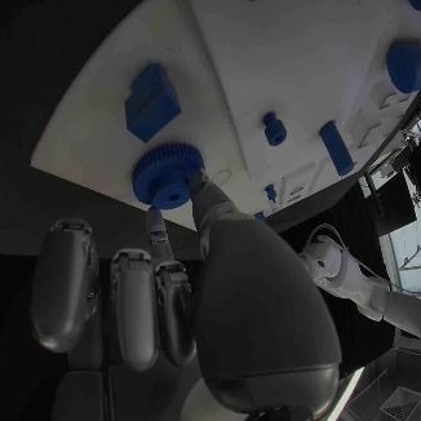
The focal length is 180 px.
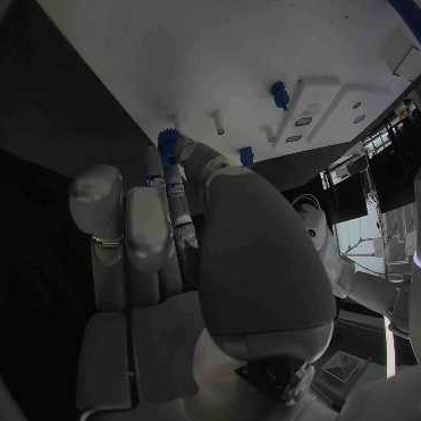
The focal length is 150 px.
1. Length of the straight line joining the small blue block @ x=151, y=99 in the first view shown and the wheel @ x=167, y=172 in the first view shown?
It's about 2.4 inches.
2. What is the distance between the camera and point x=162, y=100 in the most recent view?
I'd say 4.3 inches.
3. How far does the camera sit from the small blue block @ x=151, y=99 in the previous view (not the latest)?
It's roughly 2.4 inches from the lens.
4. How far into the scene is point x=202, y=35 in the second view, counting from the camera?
2.7 inches, roughly.
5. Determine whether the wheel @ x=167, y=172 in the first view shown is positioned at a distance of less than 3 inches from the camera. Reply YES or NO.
NO
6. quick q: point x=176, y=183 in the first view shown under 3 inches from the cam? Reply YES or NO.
NO
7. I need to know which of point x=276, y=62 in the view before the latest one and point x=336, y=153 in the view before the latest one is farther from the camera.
The farther one is point x=336, y=153 in the view before the latest one.
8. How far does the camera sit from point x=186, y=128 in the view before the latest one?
About 4.4 inches.
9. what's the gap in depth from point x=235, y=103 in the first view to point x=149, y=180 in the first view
Point x=149, y=180 in the first view sits 1.2 inches further back.
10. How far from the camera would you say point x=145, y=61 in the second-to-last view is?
Somewhere near 2.7 inches.
